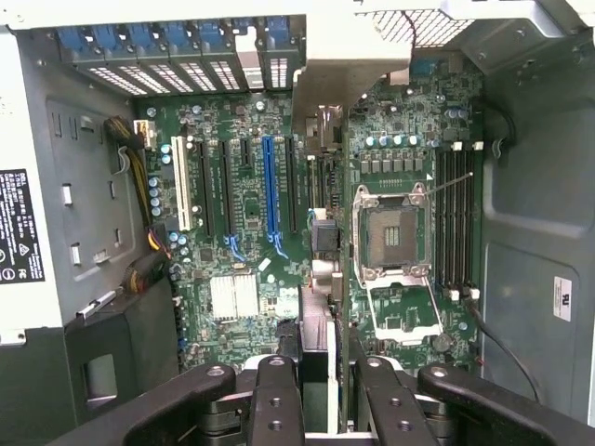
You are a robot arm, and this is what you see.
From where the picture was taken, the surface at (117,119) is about 272 millimetres away.
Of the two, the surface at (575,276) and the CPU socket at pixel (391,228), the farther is the CPU socket at pixel (391,228).
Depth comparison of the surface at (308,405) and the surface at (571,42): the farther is the surface at (571,42).
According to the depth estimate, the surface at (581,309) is 243 millimetres from the camera.
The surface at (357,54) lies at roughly 81 millimetres from the camera.
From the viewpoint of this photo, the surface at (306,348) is 118 millimetres away.
